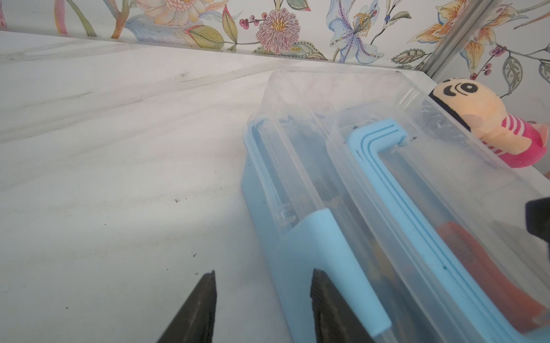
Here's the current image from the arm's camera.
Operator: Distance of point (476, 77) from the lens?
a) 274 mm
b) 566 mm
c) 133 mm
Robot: b
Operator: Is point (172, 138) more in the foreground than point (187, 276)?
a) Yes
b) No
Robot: b
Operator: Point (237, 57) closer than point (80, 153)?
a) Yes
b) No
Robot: b
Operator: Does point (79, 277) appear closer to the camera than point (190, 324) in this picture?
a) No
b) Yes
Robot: a
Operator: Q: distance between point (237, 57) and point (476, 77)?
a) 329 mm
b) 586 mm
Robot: b
